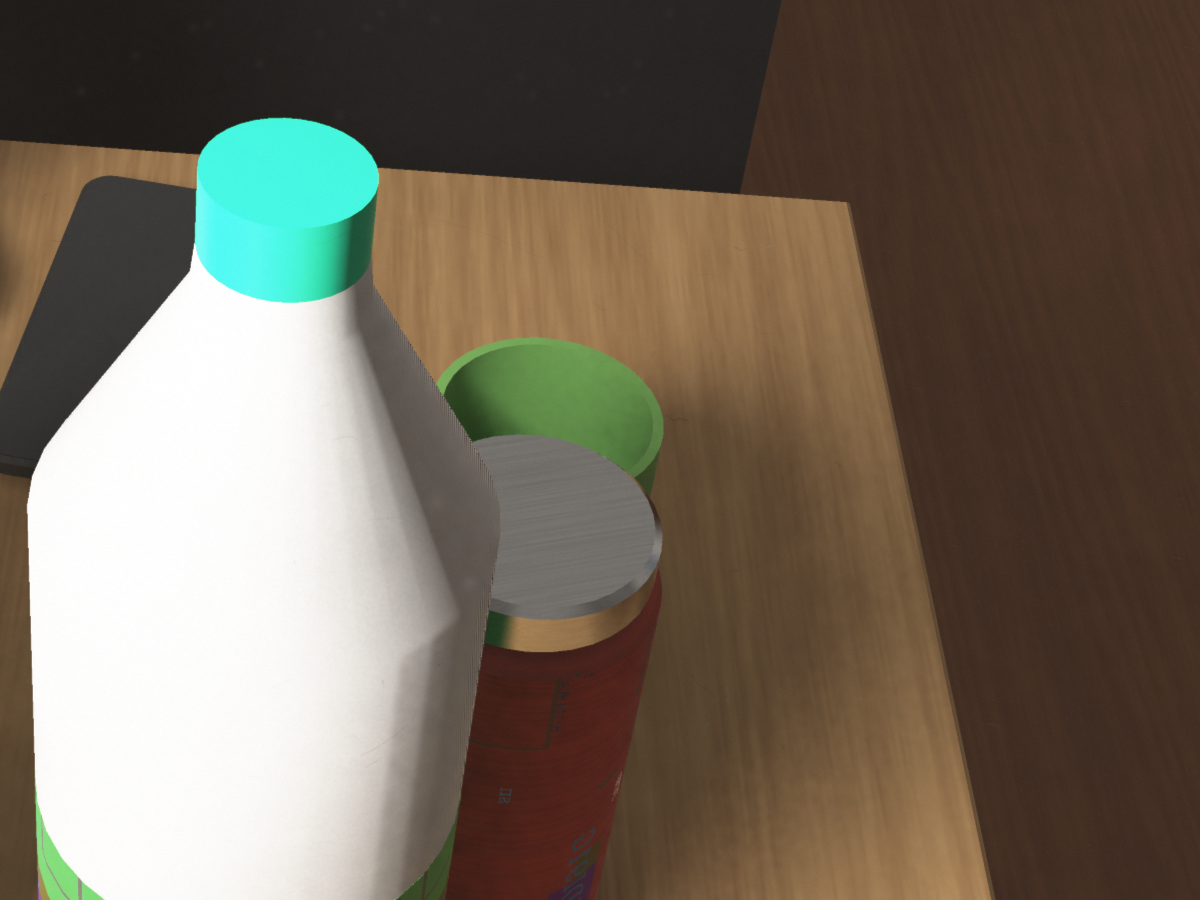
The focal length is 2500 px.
* **distance from point (242, 389) to the bottle seen at (260, 569):** 3.2 centimetres
* **sensor-to-point (1196, 402) distance:** 196.2 centimetres
* **estimated depth of the bottle seen at (260, 569):** 43.3 centimetres
* **point (477, 724) depth:** 59.1 centimetres
